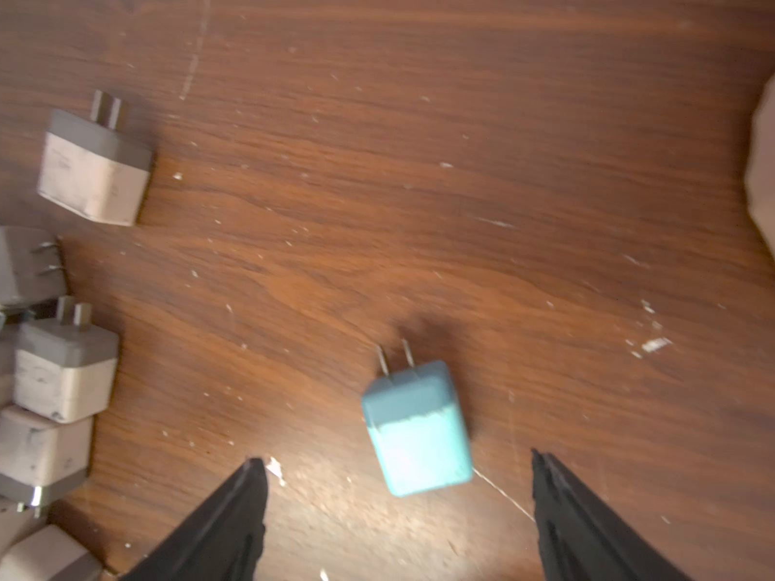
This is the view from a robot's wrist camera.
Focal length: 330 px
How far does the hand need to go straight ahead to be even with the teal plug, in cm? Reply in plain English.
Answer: Around 4 cm forward.
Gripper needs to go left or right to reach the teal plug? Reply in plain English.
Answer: Right.
